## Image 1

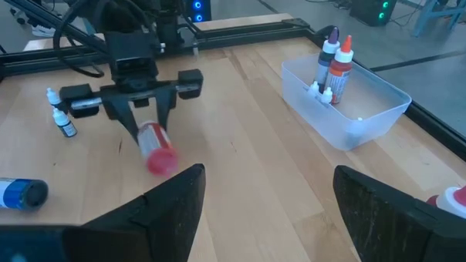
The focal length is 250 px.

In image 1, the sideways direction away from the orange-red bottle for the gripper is left.
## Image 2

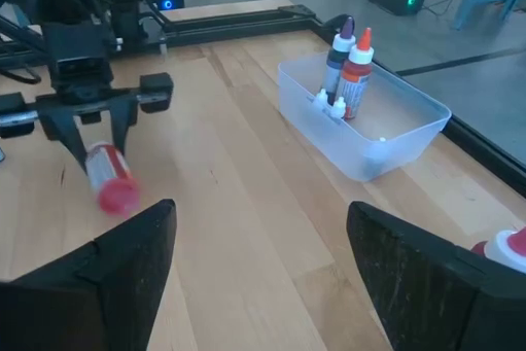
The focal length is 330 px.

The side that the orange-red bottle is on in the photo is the right.
